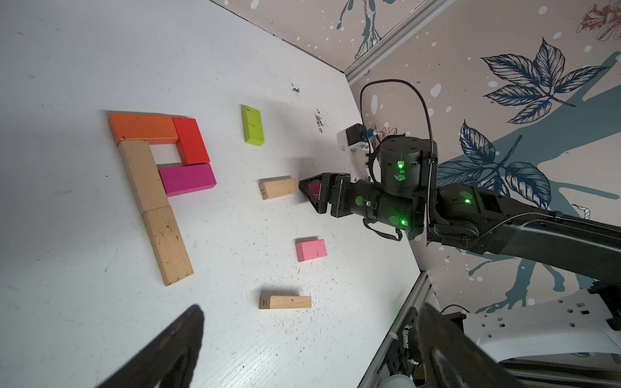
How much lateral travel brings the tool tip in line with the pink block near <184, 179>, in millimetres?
148 mm left
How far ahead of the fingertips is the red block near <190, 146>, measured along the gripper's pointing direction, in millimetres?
210 mm
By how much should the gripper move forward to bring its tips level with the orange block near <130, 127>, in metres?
0.178 m
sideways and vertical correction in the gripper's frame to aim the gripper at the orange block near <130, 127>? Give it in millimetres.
194 mm left / 38 mm up
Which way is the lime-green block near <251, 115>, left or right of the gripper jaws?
left
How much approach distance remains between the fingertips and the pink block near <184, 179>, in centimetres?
17.5 cm
